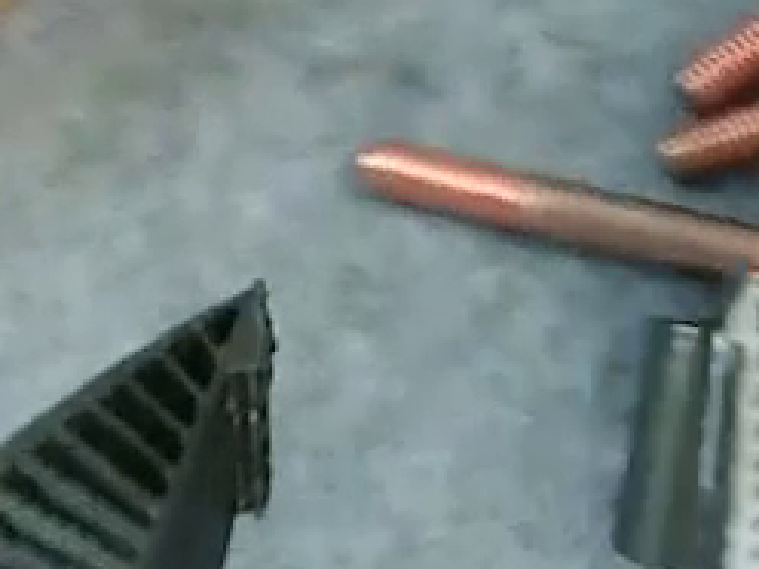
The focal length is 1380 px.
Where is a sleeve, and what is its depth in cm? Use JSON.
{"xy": [671, 442], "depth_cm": 20.2}
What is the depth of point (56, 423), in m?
0.11
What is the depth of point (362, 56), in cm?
23.5
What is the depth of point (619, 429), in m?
0.21
